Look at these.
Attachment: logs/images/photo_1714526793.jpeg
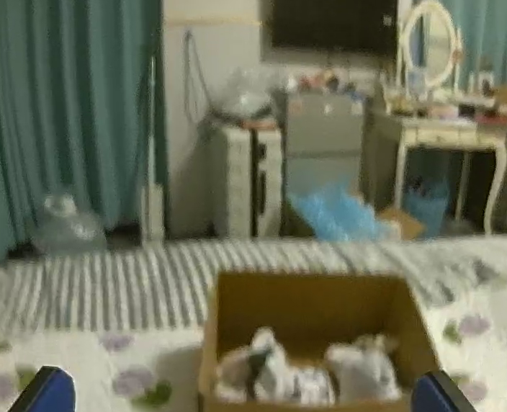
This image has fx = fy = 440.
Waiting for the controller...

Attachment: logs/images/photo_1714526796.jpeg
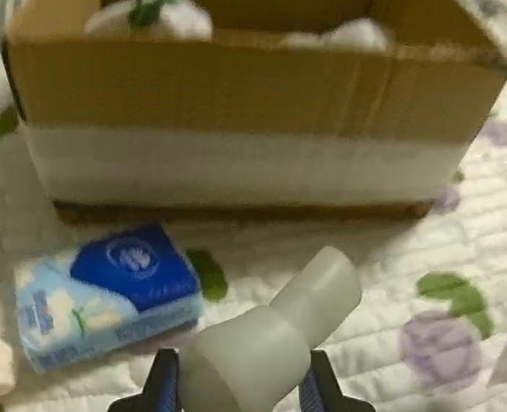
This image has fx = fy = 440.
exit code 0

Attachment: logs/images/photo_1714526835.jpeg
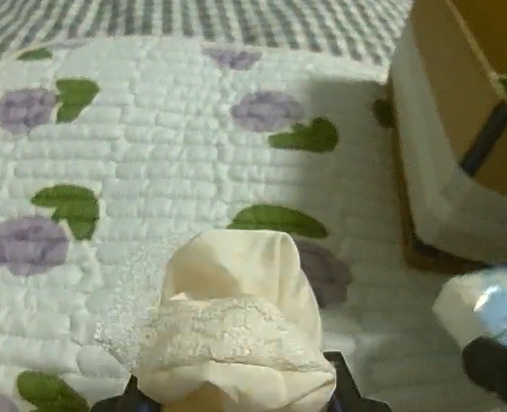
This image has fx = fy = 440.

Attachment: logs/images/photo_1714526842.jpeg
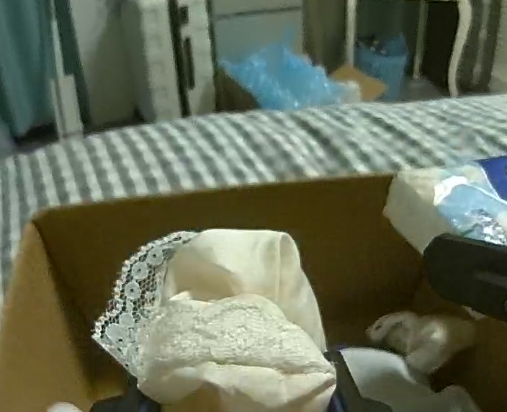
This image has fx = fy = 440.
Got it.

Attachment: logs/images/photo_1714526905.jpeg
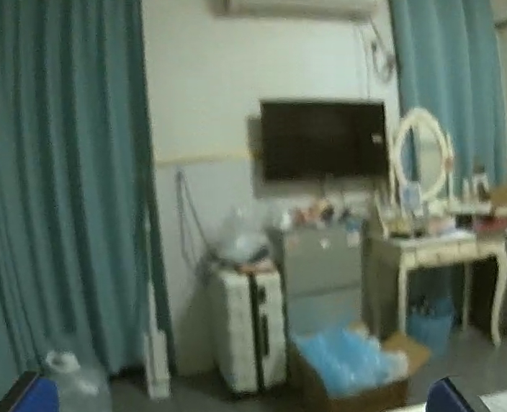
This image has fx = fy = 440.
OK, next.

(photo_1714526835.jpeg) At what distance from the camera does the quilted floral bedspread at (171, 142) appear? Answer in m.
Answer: 0.26 m
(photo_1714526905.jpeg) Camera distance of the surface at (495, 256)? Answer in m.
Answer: 2.23 m
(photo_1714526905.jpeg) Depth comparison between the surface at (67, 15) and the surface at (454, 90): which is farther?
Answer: the surface at (454, 90)
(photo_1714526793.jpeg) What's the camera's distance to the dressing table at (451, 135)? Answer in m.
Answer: 2.16 m
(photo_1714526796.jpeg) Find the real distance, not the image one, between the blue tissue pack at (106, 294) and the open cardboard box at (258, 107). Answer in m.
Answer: 0.09 m
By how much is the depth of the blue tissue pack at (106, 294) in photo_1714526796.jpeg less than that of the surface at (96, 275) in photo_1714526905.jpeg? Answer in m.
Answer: 2.03 m
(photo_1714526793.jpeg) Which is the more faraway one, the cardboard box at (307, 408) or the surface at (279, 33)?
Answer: the surface at (279, 33)
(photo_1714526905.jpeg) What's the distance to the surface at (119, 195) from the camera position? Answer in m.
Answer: 2.23 m
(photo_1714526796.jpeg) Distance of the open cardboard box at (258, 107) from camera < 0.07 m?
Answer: nope
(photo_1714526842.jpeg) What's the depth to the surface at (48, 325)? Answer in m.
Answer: 0.18 m
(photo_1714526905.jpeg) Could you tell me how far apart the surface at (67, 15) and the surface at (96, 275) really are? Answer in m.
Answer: 1.41 m
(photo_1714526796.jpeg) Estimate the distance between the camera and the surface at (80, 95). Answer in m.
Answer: 0.16 m
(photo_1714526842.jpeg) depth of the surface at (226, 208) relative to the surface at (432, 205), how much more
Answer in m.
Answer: 0.07 m
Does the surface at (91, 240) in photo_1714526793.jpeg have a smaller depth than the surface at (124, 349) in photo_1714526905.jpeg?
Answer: yep
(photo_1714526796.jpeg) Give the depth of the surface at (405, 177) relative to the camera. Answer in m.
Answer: 0.21 m
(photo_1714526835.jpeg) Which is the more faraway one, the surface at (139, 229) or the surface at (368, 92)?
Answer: the surface at (368, 92)
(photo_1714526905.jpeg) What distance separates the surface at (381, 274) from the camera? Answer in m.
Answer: 2.30 m
